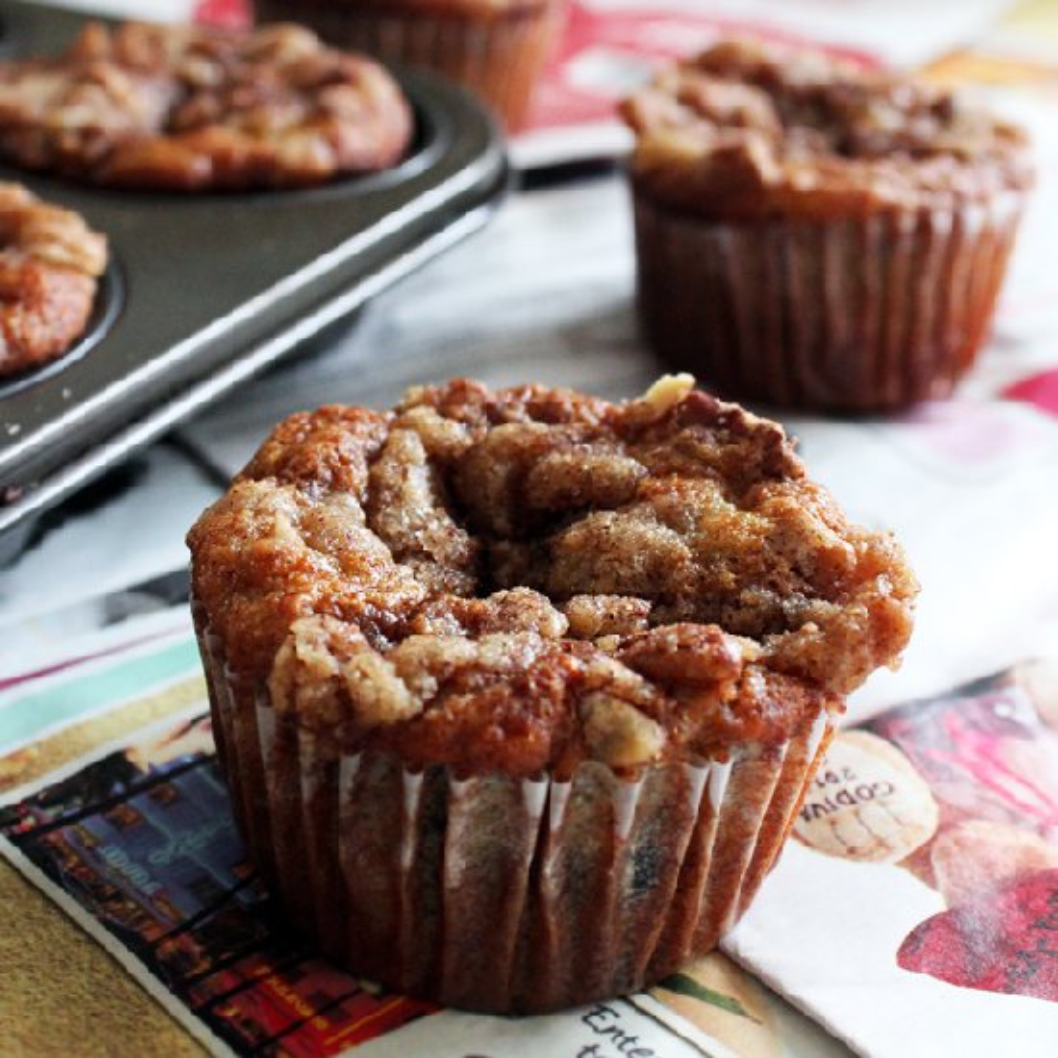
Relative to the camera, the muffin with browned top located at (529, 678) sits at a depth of twenty-three centimetres.
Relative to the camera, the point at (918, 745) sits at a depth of twenty-nine centimetres.
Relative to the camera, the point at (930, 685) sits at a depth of thirty-one centimetres.
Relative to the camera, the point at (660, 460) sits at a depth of twenty-six centimetres.
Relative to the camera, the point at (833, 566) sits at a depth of twenty-four centimetres.
